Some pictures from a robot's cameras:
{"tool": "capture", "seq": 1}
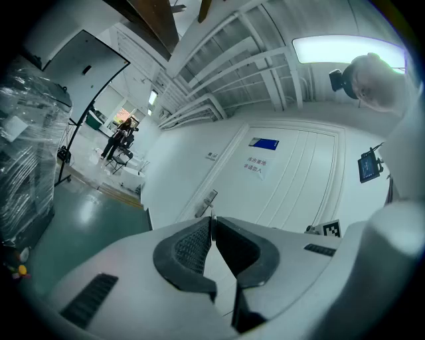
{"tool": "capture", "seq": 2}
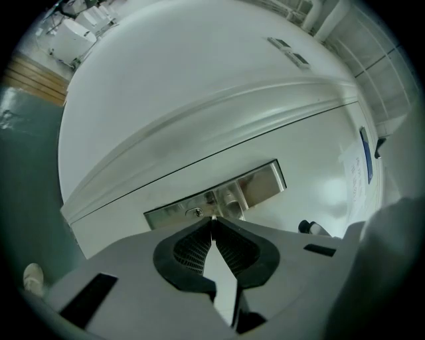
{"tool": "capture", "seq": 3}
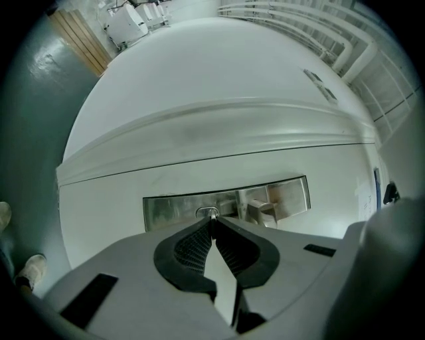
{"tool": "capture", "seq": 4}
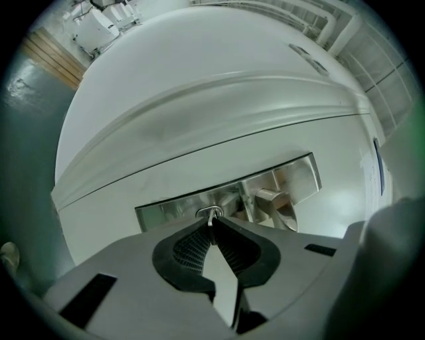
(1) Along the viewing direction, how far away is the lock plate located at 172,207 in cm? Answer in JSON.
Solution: {"value_cm": 13.2}
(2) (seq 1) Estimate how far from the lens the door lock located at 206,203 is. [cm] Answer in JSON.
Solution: {"value_cm": 96.7}
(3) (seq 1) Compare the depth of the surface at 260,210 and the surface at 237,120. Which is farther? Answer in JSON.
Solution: {"value": "surface at 237,120"}
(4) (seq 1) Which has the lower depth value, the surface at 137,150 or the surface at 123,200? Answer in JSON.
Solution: {"value": "surface at 123,200"}
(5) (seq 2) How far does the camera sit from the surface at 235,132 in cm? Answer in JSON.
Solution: {"value_cm": 19.1}
